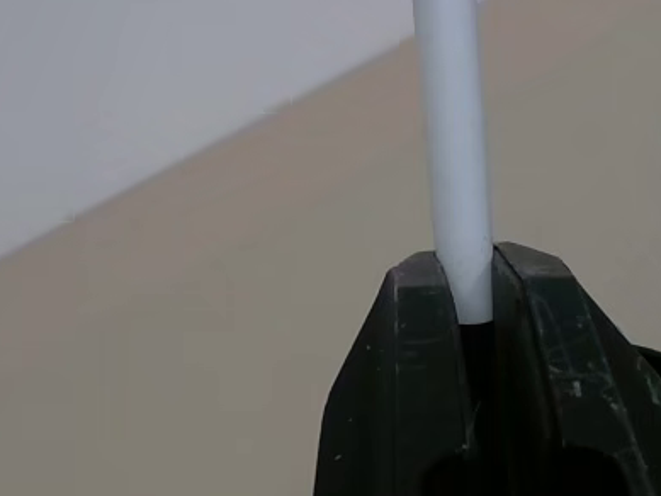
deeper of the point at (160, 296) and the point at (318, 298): point at (160, 296)
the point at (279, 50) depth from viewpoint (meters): 0.573
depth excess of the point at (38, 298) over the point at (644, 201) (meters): 0.161
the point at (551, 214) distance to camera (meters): 0.346
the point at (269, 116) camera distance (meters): 0.597
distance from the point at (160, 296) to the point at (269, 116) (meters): 0.230
